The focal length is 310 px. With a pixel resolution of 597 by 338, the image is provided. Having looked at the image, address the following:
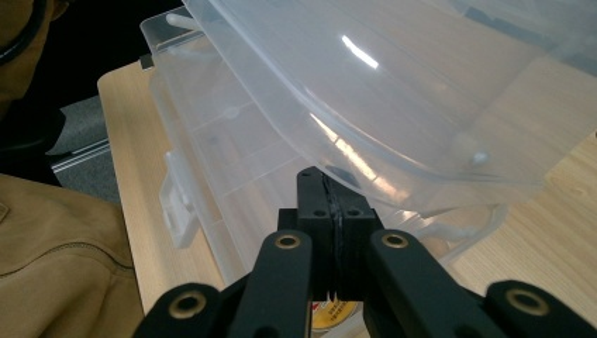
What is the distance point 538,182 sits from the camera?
301 mm

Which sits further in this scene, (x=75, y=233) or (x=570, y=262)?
(x=75, y=233)

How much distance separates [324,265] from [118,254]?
0.32 meters

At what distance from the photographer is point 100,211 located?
35.2 centimetres

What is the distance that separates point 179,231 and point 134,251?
10.0 cm

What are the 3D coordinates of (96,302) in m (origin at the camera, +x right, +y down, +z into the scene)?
(-0.178, 0.118, 0.268)

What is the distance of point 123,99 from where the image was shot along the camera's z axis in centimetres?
48.4

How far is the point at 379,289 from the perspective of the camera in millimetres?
69

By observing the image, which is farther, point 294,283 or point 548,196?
point 548,196

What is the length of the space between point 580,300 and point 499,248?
0.208 ft

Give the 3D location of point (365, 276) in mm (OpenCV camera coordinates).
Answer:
(17, 27, 77)

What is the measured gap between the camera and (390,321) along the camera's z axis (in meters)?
0.06

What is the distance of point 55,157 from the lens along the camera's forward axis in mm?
1340

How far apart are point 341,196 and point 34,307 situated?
0.27m

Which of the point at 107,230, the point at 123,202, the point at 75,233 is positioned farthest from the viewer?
the point at 123,202

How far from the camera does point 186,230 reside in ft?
0.80

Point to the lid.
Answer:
(423, 90)

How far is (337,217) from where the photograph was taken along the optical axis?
0.276 ft
